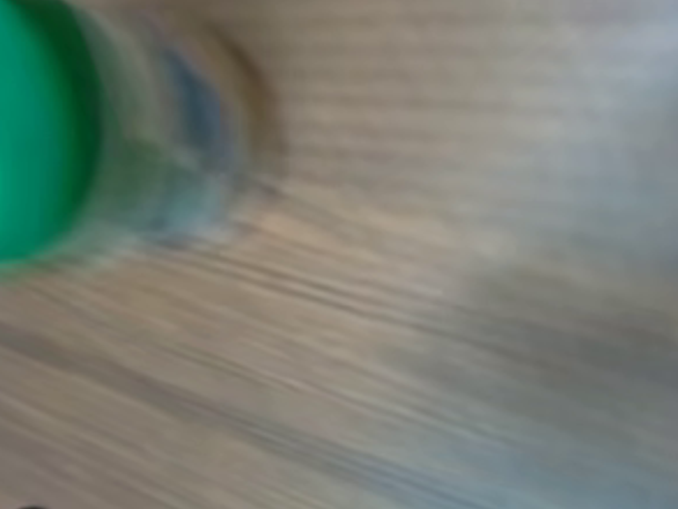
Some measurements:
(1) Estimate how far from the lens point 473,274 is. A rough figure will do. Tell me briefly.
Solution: 20cm from the camera.
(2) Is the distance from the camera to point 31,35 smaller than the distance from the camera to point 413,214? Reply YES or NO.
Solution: YES
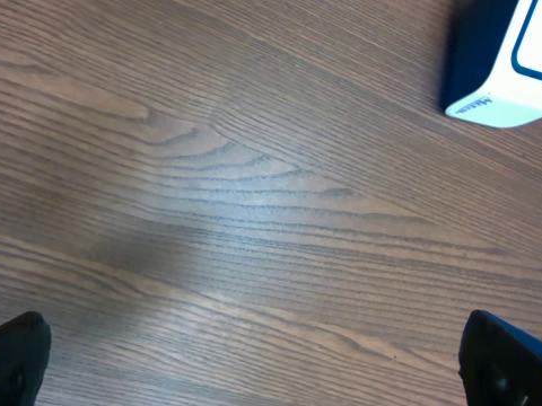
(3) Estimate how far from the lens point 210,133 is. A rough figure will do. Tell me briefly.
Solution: 29cm from the camera.
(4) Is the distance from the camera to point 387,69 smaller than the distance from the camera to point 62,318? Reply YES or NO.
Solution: NO
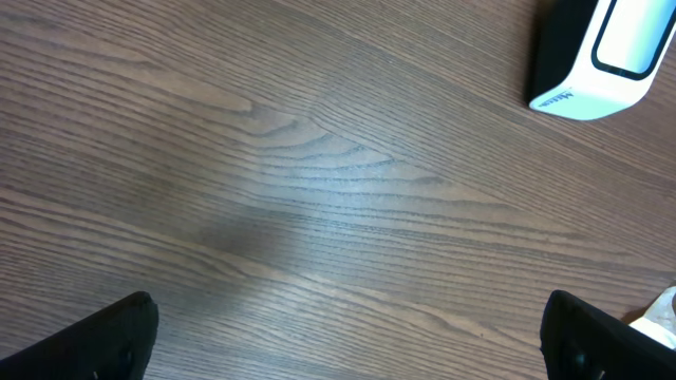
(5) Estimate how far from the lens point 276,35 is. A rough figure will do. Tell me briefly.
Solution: 29cm from the camera.
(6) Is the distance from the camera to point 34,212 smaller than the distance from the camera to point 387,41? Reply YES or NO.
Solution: YES
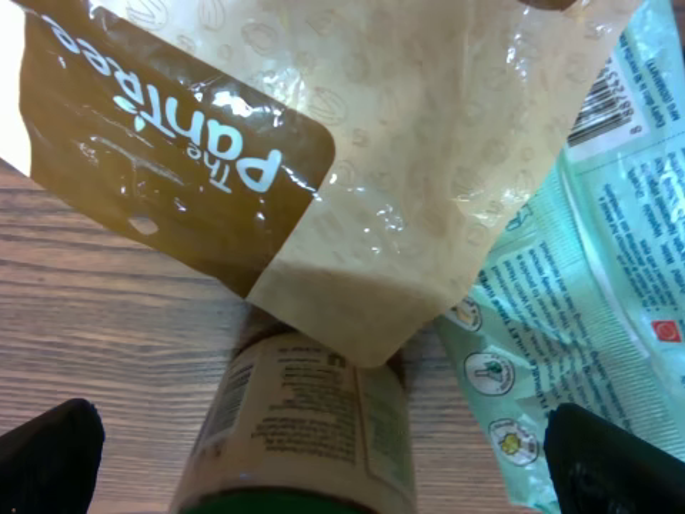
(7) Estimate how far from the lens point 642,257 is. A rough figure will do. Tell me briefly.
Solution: 10cm from the camera.
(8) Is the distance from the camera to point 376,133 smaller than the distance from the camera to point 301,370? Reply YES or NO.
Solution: YES
